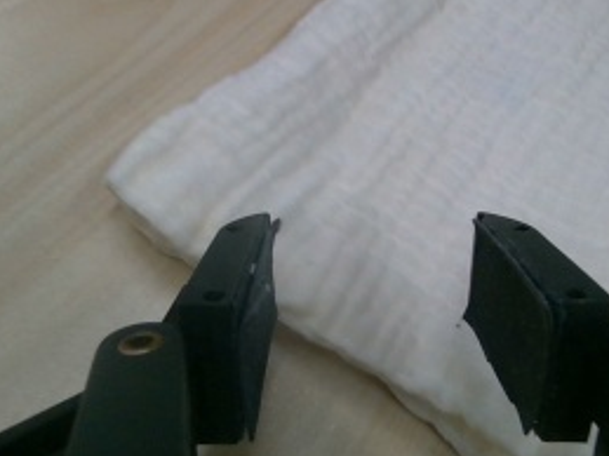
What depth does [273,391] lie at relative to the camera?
121mm

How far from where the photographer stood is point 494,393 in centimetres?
12.5

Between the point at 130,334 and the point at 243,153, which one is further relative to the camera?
the point at 243,153

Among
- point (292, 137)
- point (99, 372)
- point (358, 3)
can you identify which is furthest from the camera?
point (358, 3)

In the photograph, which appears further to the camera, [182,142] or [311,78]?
[311,78]

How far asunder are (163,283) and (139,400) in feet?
0.235

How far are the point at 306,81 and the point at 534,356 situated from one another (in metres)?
0.112

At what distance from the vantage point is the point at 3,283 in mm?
121

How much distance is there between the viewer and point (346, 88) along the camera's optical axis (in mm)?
169

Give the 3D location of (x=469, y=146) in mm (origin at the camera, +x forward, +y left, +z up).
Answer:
(171, -56, 28)

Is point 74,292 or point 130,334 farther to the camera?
point 74,292

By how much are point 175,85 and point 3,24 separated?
55 millimetres

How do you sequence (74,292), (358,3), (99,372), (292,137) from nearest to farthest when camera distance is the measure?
(99,372) → (74,292) → (292,137) → (358,3)

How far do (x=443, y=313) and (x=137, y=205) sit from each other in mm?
83

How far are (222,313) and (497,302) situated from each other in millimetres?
48

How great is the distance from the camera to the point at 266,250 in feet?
0.308

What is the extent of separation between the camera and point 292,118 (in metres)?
0.151

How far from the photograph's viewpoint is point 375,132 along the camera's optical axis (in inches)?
6.50

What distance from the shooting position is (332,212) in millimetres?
144

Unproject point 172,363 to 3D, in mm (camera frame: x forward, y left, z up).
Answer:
(65, 16, -17)

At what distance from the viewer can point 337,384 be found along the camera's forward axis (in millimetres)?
124

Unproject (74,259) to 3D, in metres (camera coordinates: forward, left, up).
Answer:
(0.127, 0.056, -0.008)

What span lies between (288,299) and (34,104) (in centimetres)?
9.1
